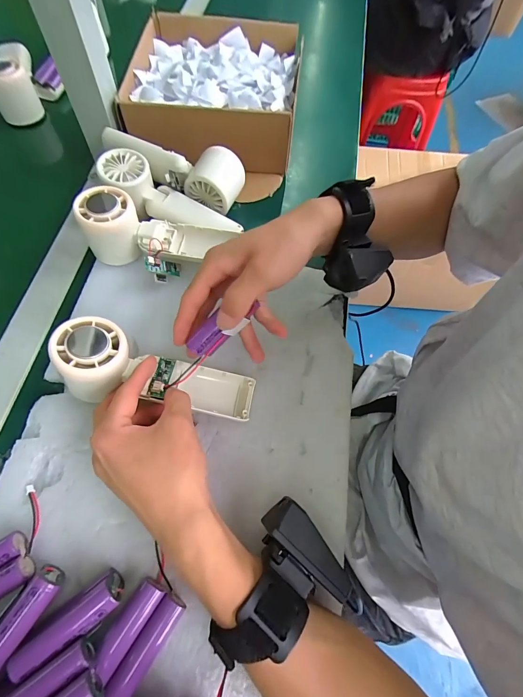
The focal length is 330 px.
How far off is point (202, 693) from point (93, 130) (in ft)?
1.794

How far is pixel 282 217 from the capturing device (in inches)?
10.60

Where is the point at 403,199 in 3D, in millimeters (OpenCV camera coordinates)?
(132, -136, 327)

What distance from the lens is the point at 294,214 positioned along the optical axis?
270mm

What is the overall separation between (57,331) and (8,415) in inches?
4.36

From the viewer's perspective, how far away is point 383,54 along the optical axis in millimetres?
1040

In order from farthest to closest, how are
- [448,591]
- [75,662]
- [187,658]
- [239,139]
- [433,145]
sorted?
[433,145], [239,139], [448,591], [187,658], [75,662]

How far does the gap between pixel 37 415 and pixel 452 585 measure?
37.9cm

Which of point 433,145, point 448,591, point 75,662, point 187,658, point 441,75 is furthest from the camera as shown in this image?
point 433,145

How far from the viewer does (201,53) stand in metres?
0.472

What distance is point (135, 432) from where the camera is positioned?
0.215 m

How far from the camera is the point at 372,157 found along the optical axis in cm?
116.3

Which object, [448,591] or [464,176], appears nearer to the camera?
[448,591]

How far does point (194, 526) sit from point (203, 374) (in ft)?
0.455

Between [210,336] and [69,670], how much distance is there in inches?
9.06

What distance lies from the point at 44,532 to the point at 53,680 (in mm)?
95

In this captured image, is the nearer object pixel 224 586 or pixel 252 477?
pixel 224 586

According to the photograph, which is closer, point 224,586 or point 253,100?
point 224,586

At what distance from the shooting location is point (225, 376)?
11.83 inches

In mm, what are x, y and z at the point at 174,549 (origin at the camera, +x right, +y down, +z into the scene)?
(-53, 123, 188)

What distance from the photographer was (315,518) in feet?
0.841

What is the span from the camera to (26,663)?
0.177 m

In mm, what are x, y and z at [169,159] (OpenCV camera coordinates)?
(-103, -207, 385)
